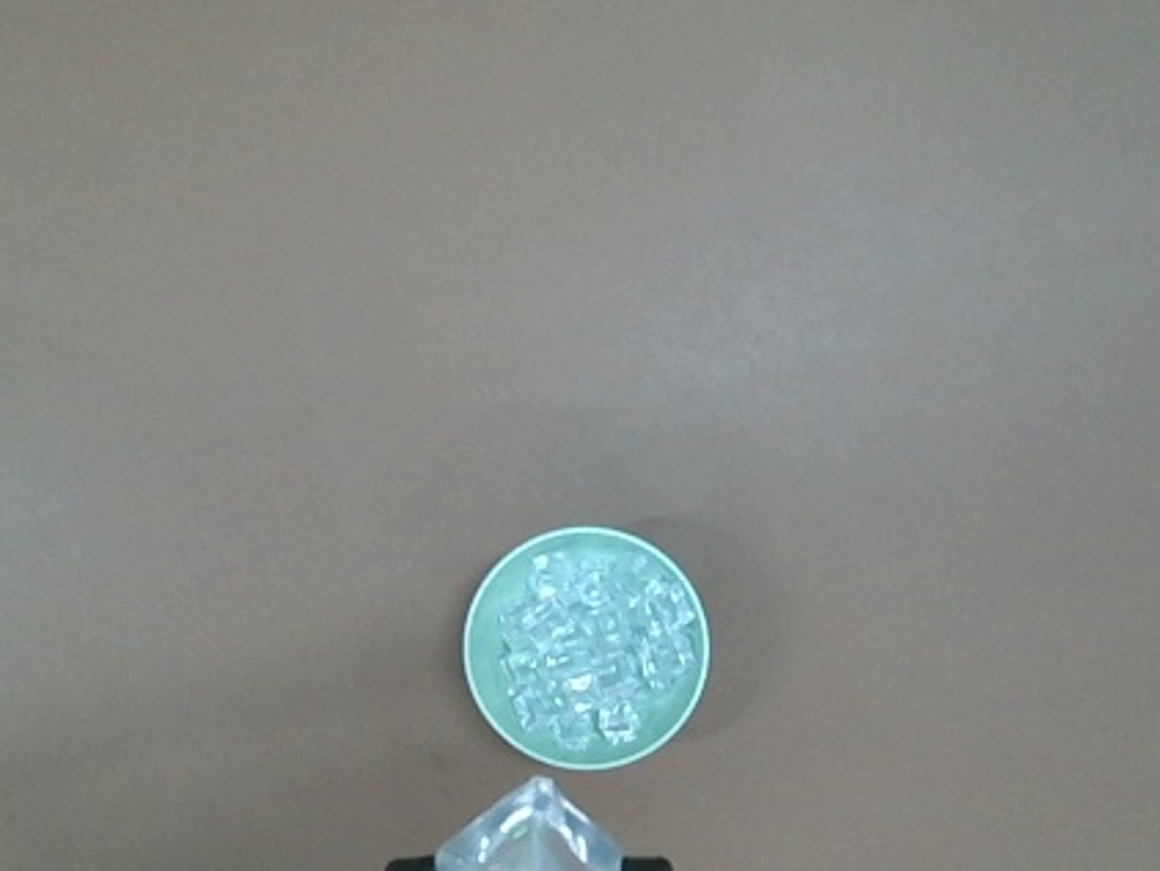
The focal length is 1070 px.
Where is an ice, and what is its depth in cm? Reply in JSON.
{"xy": [592, 647], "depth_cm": 60.2}
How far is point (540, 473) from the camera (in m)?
0.630
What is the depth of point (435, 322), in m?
0.626
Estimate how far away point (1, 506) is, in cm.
64.1
